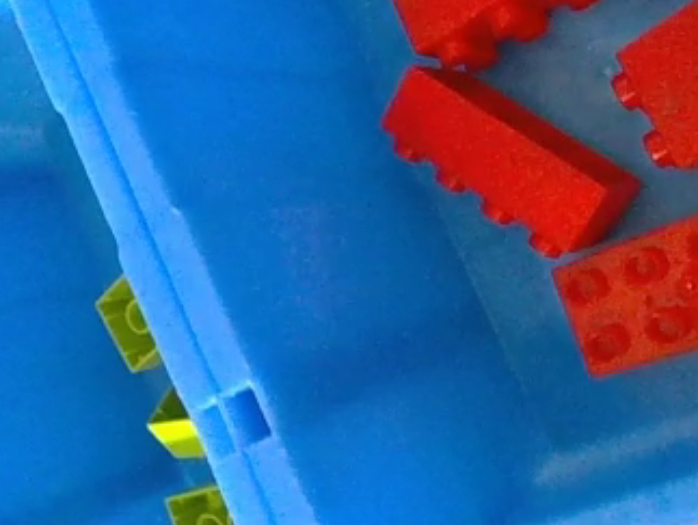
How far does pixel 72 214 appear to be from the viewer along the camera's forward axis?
1.184 feet

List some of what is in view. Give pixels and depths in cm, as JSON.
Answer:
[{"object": "bin divider", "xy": [119, 145], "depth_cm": 18.7}]

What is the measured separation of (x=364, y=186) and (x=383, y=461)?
3.17 inches

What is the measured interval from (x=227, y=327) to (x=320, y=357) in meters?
0.03

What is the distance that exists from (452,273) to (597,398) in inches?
2.15

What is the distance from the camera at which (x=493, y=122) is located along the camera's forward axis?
0.735ft

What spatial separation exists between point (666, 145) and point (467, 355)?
76 mm

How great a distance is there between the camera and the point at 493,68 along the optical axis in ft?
0.82

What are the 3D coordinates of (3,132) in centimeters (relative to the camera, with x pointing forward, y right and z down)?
(33.9, -13.9, -5.2)

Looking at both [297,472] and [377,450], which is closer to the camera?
[297,472]

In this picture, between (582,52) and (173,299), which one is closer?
(173,299)

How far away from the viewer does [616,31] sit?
0.23 m

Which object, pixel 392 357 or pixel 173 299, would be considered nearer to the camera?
pixel 173 299

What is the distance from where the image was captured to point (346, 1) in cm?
27.2

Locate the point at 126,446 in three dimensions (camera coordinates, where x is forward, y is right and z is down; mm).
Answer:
(330, -89, 74)

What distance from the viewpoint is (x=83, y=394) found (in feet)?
1.07

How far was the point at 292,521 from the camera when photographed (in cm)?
17.3

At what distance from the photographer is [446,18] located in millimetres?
229
